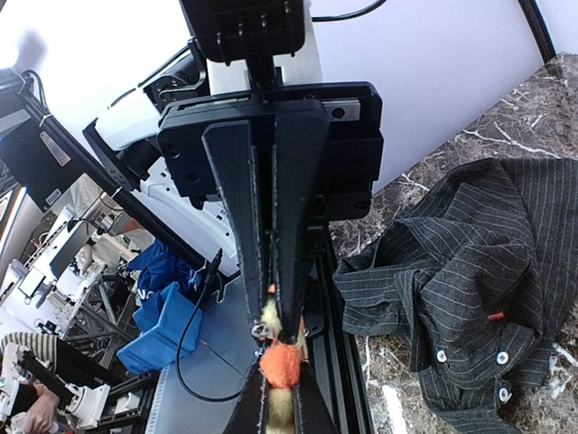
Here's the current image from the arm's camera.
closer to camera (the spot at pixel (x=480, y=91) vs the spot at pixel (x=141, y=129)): the spot at pixel (x=141, y=129)
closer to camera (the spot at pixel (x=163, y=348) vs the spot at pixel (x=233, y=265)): the spot at pixel (x=163, y=348)
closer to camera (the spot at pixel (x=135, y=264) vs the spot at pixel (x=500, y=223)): the spot at pixel (x=500, y=223)
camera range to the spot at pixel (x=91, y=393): 0.715m
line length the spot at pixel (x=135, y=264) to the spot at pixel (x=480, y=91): 0.975m
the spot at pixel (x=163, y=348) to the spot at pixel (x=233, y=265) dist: 0.275m
